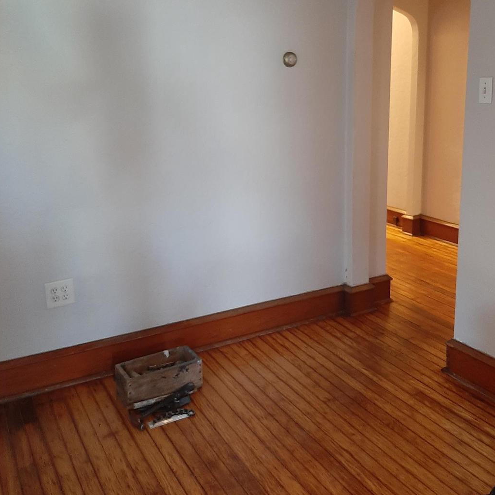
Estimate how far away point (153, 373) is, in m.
2.513
